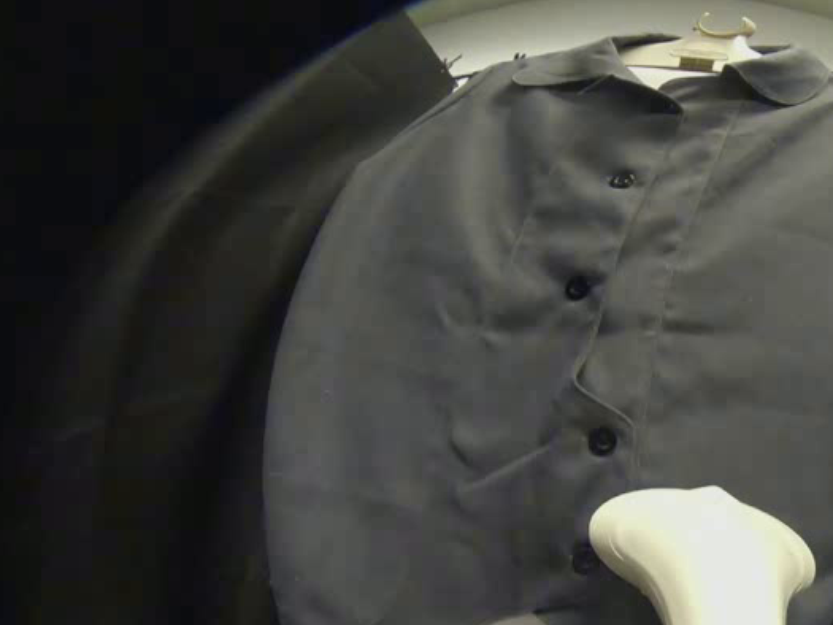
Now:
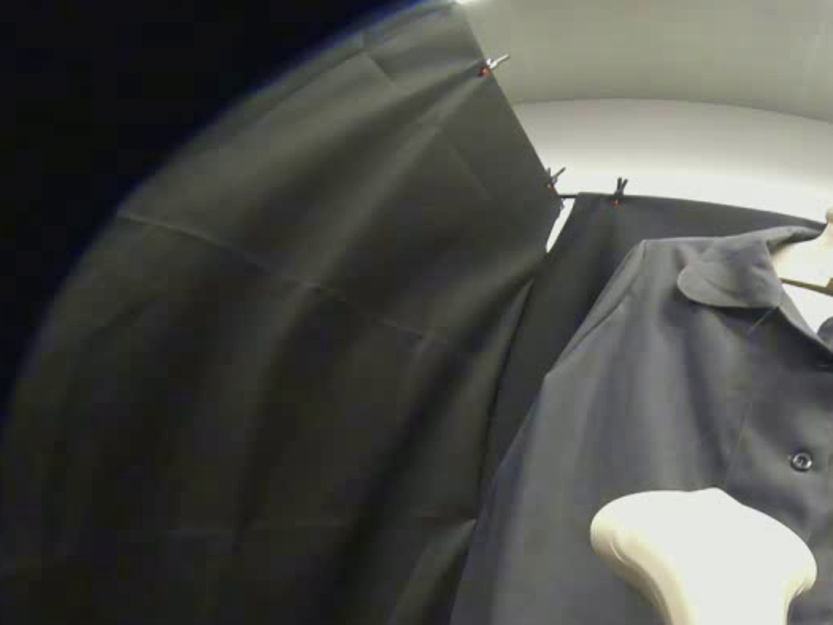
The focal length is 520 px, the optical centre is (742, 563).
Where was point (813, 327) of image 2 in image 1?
[651, 85]
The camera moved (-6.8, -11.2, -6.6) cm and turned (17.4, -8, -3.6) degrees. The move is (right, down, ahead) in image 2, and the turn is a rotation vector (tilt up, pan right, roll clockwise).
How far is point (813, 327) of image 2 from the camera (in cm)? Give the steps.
Same point in image 1: (651, 85)
Lens distortion: too large to triangulate
Depth by eye ≈ 40.3 cm
